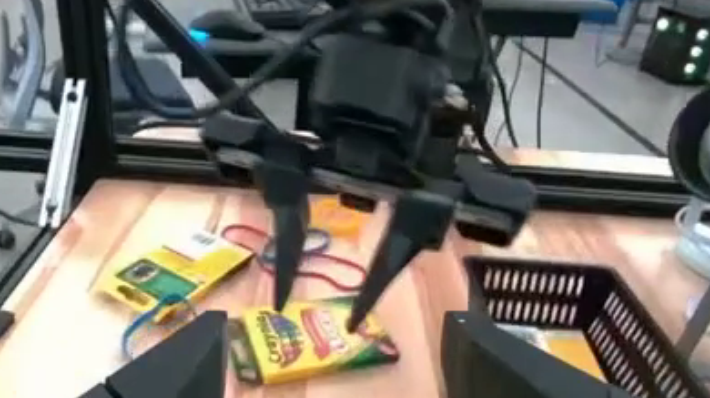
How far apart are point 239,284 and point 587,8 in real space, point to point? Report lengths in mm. 856
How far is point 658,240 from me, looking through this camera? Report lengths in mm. 627
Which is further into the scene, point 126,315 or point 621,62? point 621,62
